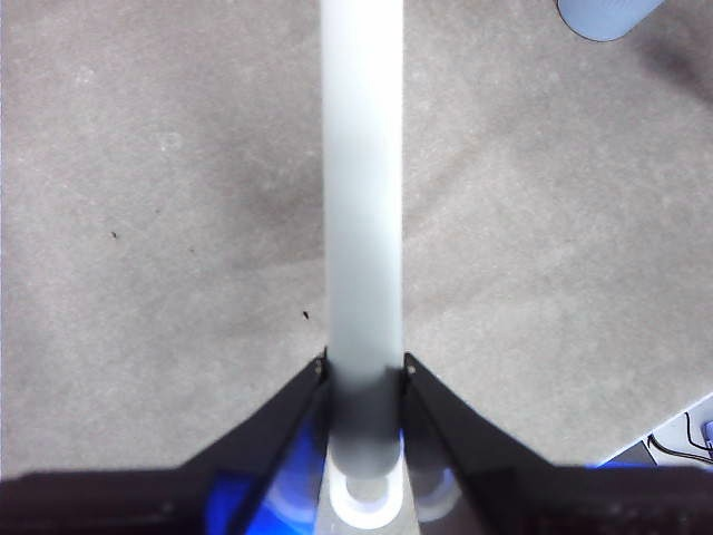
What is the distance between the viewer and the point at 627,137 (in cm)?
33.1

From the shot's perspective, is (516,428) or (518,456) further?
(516,428)

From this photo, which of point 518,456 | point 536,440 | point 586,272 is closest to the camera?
point 518,456

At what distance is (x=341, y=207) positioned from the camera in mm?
109

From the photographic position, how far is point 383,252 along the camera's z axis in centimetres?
11.0

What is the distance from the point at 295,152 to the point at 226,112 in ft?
0.172

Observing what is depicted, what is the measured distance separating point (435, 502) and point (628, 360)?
249mm

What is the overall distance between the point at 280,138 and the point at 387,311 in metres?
0.237

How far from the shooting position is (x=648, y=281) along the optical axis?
1.017ft

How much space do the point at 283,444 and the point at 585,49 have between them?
354 millimetres

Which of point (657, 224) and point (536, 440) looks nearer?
point (536, 440)

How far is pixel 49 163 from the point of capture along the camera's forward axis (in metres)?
0.312

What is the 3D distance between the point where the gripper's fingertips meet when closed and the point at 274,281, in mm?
176

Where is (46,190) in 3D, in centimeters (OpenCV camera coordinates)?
(-19.3, -4.8, 30.8)

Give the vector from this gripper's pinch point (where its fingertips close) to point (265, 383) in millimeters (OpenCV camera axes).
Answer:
(-56, 38, 153)

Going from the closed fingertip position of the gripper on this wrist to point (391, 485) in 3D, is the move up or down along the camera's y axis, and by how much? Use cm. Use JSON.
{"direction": "down", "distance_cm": 2.5}

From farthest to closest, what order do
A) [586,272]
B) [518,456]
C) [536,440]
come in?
1. [586,272]
2. [536,440]
3. [518,456]

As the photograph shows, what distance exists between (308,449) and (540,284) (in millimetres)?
237

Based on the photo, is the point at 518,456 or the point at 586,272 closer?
the point at 518,456

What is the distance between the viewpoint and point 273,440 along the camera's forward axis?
0.287 feet

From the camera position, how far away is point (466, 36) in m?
0.345

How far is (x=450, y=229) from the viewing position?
1.020 feet

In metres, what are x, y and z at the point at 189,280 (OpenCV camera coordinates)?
(-0.103, 0.007, 0.298)

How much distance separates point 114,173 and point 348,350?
0.857 ft

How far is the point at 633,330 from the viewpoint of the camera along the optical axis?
0.303m

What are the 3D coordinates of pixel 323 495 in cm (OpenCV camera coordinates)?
(-2.2, 12.2, 27.4)

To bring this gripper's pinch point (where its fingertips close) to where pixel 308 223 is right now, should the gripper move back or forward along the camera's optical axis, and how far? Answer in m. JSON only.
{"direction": "forward", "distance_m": 0.177}
